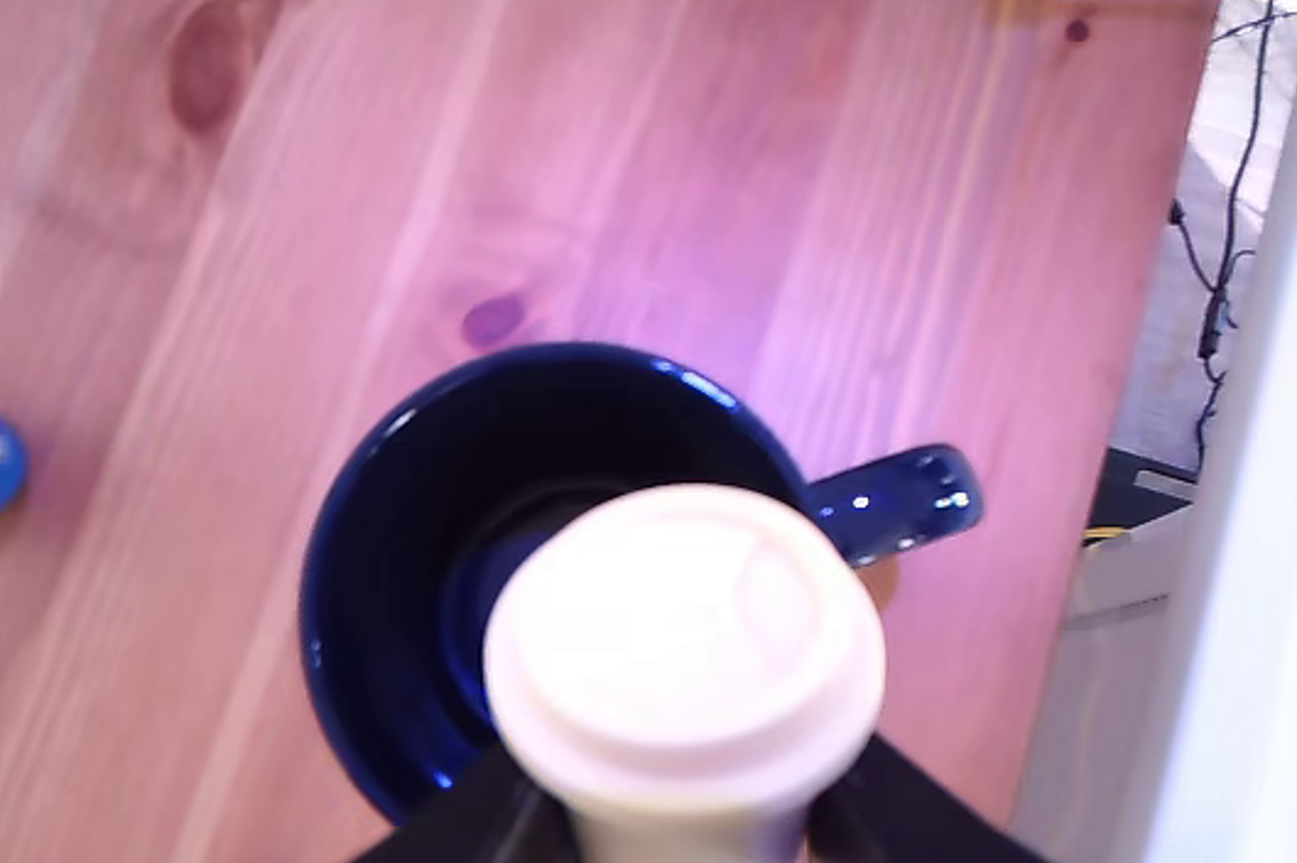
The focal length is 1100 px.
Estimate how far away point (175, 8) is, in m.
0.28
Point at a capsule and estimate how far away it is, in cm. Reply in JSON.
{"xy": [682, 665], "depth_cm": 9.6}
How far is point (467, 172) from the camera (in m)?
0.27
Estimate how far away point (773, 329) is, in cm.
27.1
